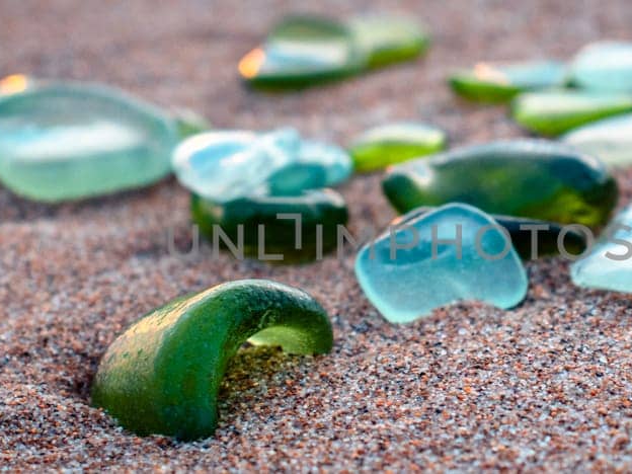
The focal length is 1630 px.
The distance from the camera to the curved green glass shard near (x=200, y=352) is 7 inches.
